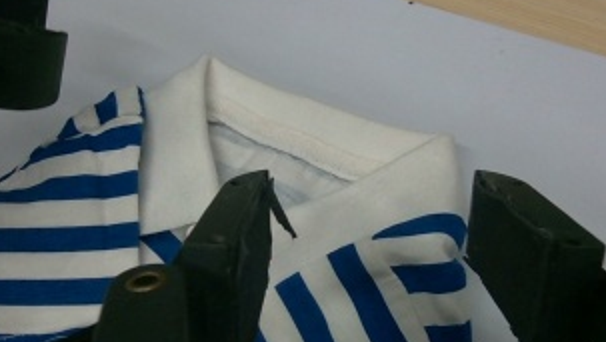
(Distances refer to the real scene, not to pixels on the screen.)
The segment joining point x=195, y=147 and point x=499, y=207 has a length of 0.117 meters.
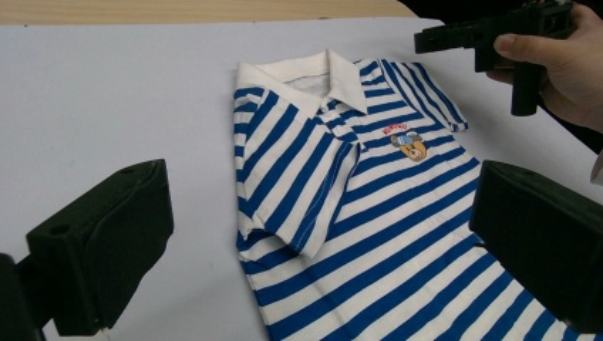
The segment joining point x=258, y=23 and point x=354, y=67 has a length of 0.119 meters.
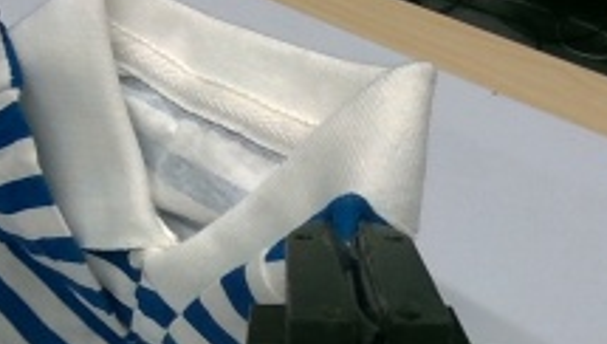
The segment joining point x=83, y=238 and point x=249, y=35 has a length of 0.074 meters.
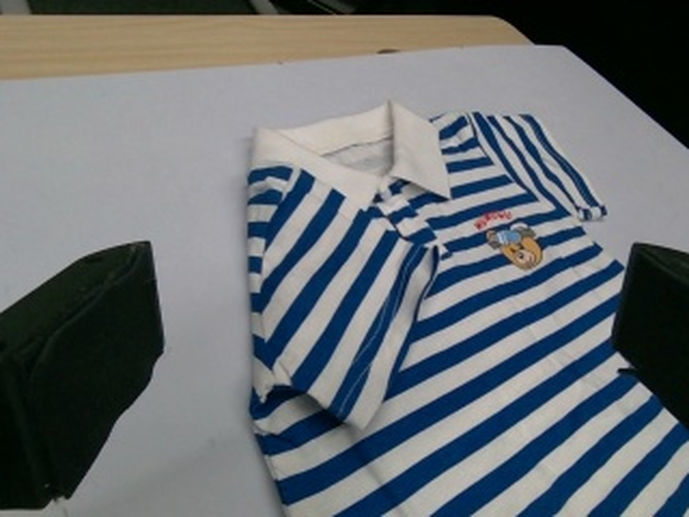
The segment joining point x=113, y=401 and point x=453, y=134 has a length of 0.318 meters.
